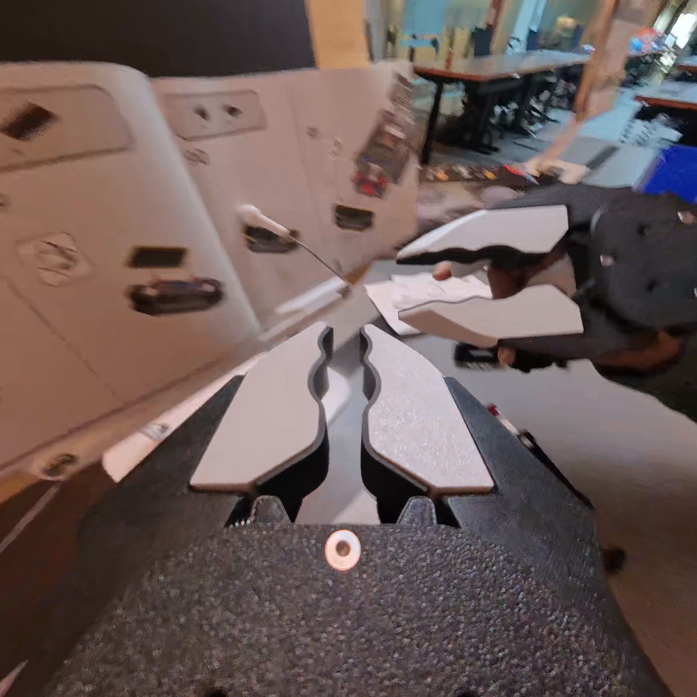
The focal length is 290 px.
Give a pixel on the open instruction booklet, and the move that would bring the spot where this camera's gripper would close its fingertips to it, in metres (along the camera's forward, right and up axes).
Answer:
(113,211), offset (-0.030, -0.090, 0.044)

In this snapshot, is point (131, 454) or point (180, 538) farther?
point (131, 454)

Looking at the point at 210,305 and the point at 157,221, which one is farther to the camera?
the point at 210,305

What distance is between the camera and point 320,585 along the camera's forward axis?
0.147ft

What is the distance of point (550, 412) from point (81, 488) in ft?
1.63

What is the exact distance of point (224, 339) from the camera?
167mm

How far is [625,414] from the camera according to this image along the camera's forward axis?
348 mm

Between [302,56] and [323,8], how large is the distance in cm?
3.6

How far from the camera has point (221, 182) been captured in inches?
6.06

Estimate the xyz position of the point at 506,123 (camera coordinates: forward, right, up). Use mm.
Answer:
(3772, 2044, 2906)

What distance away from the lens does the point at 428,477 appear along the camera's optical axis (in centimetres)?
6.5

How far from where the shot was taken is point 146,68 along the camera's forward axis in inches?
4.91

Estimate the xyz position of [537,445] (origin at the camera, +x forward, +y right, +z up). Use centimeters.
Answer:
(29.1, 18.8, -9.7)

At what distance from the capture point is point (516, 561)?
0.05 metres

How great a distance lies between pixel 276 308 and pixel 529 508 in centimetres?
17.4

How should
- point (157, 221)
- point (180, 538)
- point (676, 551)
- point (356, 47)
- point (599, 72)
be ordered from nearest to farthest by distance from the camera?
point (180, 538), point (157, 221), point (356, 47), point (676, 551), point (599, 72)

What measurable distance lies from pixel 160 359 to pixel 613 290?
228 millimetres

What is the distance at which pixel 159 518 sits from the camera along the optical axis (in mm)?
56
